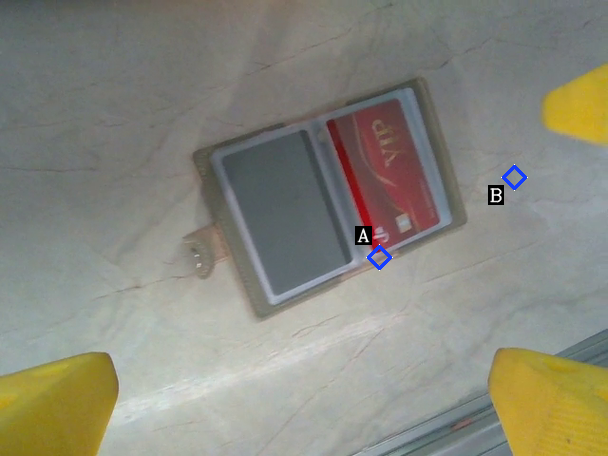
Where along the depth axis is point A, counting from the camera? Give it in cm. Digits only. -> 24.2
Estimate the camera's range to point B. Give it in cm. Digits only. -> 27.6
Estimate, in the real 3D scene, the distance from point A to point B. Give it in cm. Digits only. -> 12.7
